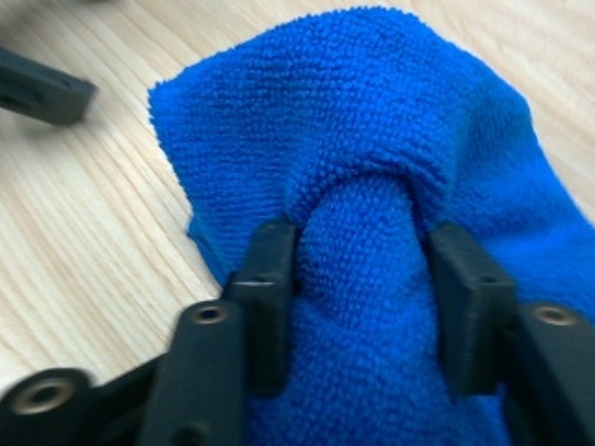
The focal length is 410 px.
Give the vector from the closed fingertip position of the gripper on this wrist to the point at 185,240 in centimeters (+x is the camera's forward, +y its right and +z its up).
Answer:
(3.8, -5.6, 0.0)

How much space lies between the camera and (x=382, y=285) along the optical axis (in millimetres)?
79

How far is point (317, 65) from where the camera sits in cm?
8.6

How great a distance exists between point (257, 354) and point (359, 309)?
21 mm

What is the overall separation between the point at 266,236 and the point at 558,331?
0.057 meters

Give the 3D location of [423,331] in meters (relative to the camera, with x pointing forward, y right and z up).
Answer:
(0.077, 0.024, -0.021)

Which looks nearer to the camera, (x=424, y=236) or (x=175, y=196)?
(x=424, y=236)

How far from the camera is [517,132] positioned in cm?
10.2

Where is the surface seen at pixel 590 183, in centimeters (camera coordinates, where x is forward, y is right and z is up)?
(14.0, 10.7, 1.5)

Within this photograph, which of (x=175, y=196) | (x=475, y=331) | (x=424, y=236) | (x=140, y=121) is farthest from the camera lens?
(x=140, y=121)

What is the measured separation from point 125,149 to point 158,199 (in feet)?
0.107

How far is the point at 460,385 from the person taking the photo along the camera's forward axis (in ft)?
0.236

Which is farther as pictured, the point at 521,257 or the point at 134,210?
the point at 134,210

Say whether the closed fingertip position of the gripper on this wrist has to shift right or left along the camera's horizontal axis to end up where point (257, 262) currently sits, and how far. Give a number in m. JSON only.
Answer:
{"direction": "left", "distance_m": 0.023}

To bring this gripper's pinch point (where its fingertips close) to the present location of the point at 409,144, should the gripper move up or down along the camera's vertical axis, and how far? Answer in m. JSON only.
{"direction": "up", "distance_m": 0.023}

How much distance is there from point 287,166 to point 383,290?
36 millimetres

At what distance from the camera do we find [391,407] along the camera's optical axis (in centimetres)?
7.0

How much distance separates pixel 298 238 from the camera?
0.299 ft

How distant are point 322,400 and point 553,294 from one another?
0.058 meters

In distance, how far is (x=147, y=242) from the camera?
0.495 ft

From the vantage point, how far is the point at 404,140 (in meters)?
0.081

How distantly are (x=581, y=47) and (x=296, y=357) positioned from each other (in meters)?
0.192

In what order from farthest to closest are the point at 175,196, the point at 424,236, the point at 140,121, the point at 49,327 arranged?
1. the point at 140,121
2. the point at 175,196
3. the point at 49,327
4. the point at 424,236

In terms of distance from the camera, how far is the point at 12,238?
0.522ft

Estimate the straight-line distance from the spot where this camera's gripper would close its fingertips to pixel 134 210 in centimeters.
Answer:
9.1

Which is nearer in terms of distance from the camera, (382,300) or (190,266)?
(382,300)

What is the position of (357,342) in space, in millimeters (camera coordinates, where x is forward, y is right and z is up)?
(75, 11, -23)
